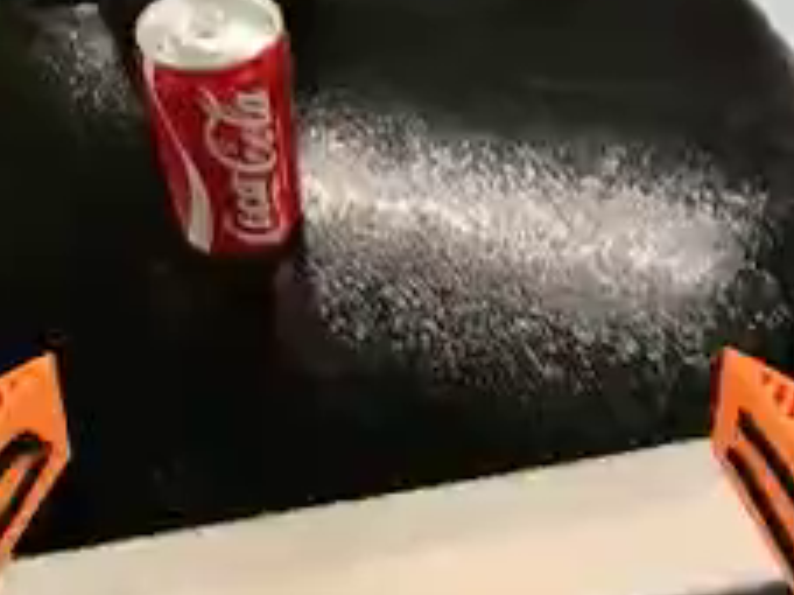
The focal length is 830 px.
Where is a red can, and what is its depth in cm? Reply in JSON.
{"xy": [211, 40], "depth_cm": 32.6}
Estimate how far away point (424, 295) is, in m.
0.375
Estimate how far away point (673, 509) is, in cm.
29.6
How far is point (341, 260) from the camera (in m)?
0.391
